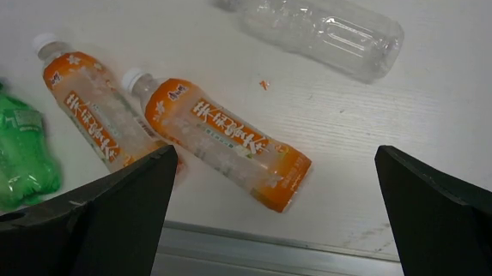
Measured sideways from the fingers, the position of the green bottle at x=29, y=171 is 26 centimetres to the left.
Moving straight along its axis, the tool tip reaches the level of the green bottle at x=29, y=171 after 10 centimetres.
